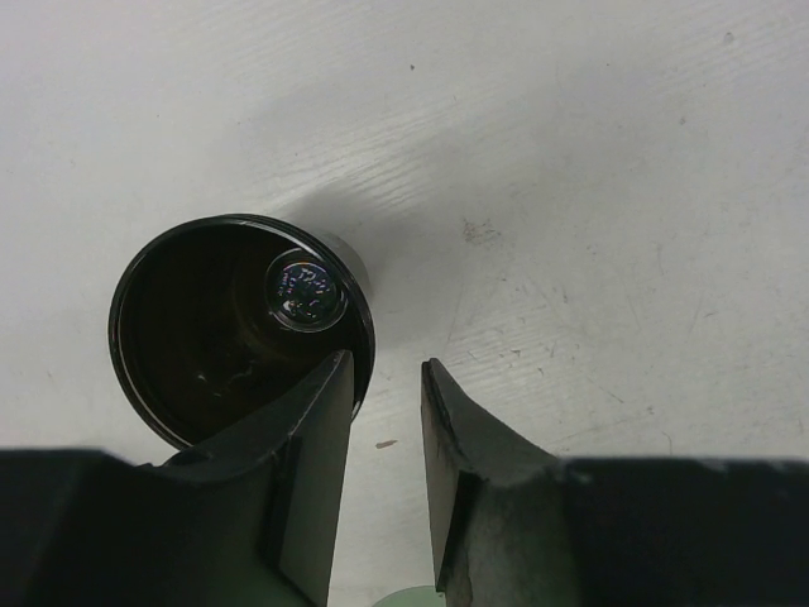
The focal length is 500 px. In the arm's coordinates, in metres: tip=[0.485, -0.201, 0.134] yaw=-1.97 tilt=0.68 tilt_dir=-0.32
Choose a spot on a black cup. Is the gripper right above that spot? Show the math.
Black cup: at (231, 304)
Spot straight below the gripper: (409, 296)
Gap right in the image: about -0.082 m
Gap up in the image: about 0.001 m
Image right, in the arm's axes = (cos(yaw), sin(yaw)) = (cos(-1.97), sin(-1.97)) = (-0.389, -0.921)
Image up, in the arm's axes = (-sin(yaw), cos(yaw)) = (0.921, -0.389)
Move = gap right * image right + gap up * image up = -0.082 * (-0.389, -0.921) + 0.001 * (0.921, -0.389) = (0.033, 0.075) m
New position = tip + move = (0.485, -0.201) + (0.033, 0.075) = (0.518, -0.126) m
Length of the move = sqrt(0.033^2 + 0.075^2) = 0.082 m
Lined up (within 0.02 m)? 0.082 >= 0.02, so no
